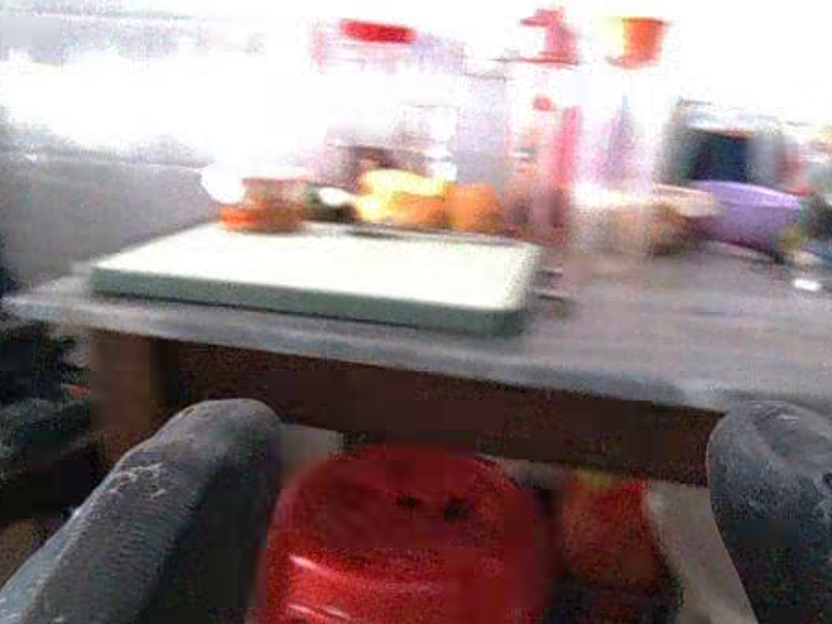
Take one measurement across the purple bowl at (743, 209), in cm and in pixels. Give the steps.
Physical size: about 7.4 cm
Edge pixels: (736, 242), (749, 184)
Size in the image = sqrt((749 - 736)^2 + (242 - 184)^2) = 59 px
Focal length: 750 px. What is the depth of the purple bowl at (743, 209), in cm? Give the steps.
Depth = focal length * physical size / size in the image = 750 * 7.4 / 59 = 94.1 cm
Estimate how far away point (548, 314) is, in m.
0.606
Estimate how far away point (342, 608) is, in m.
0.748
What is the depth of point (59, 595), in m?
0.059
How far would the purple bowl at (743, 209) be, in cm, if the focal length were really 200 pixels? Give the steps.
Depth = focal length * physical size / size in the image = 200 * 7.4 / 59 = 25.1 cm
